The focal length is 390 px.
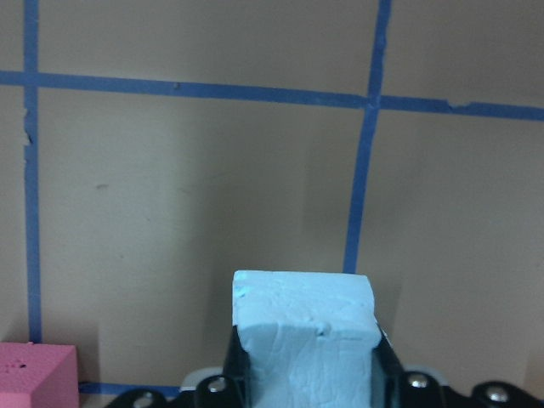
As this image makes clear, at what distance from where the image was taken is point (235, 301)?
161 millimetres

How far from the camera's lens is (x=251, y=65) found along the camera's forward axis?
0.27 m

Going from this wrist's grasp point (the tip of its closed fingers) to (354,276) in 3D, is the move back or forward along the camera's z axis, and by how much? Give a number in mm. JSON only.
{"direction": "forward", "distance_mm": 36}

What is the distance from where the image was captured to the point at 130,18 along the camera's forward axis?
26.7 centimetres

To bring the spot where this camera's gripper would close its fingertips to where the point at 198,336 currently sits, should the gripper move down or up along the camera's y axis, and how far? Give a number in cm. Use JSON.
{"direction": "down", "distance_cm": 4.5}

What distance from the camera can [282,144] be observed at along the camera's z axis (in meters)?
0.28

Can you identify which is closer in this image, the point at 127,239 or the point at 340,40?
the point at 340,40

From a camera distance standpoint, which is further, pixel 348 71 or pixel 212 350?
pixel 212 350

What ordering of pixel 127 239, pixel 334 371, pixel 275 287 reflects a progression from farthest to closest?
pixel 127 239
pixel 275 287
pixel 334 371

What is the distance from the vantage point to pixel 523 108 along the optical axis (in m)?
0.28

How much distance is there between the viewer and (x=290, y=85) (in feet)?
0.91

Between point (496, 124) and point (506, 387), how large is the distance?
0.767 ft

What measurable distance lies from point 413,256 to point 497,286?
73 mm

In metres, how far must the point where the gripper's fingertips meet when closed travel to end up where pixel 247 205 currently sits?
0.15

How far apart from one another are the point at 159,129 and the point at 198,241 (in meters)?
0.09

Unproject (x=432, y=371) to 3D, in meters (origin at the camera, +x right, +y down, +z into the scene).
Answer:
(0.128, 0.134, 0.319)

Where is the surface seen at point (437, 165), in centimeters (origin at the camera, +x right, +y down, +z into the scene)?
(12.0, -3.0, 29.0)

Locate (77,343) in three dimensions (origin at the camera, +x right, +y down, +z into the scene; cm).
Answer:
(-15.3, 10.8, 30.7)

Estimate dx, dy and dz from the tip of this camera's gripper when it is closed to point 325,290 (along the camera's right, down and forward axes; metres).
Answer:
(0.011, -0.020, 0.016)

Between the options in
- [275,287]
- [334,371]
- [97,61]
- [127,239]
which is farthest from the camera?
[127,239]

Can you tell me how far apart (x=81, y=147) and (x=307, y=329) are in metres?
0.22

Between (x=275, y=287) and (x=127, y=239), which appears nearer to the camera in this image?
(x=275, y=287)

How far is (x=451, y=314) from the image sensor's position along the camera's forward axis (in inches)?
12.25

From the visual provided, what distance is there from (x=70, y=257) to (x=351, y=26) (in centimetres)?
26.3

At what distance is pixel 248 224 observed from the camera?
29.4 cm

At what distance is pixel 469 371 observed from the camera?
0.32 metres

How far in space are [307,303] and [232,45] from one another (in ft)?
0.63
